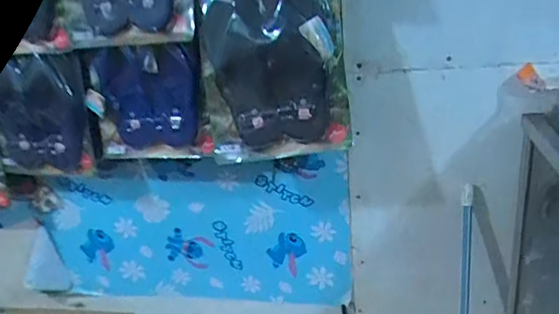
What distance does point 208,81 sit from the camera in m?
0.867

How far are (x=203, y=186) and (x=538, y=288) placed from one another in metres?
0.693

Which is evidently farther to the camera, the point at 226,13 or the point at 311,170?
the point at 311,170

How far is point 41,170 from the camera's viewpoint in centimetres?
105.0

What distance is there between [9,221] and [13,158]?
26.1cm

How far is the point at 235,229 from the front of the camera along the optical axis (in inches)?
44.94

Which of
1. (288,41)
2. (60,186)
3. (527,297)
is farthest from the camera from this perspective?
(60,186)

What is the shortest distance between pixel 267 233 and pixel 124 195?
0.330m

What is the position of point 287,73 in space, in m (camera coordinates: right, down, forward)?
(0.012, -0.130, 0.798)

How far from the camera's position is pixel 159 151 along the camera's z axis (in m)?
0.985

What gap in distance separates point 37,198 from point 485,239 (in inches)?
39.03

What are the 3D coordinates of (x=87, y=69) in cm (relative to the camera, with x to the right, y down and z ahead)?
(-35.2, -16.0, 93.9)

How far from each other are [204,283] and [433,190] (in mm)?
578

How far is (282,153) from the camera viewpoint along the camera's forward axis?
0.868 metres

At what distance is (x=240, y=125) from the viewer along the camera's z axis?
0.860 meters

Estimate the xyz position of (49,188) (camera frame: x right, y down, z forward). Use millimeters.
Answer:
(-520, 71, 1158)

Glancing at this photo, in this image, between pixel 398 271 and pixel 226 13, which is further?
pixel 398 271

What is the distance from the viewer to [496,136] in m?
0.951

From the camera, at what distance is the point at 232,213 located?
112.5 centimetres

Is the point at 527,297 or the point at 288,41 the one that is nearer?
the point at 288,41

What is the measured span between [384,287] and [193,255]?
442 millimetres

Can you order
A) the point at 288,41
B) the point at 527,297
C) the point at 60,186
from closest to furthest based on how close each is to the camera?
the point at 288,41 → the point at 527,297 → the point at 60,186

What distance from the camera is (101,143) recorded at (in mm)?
1000
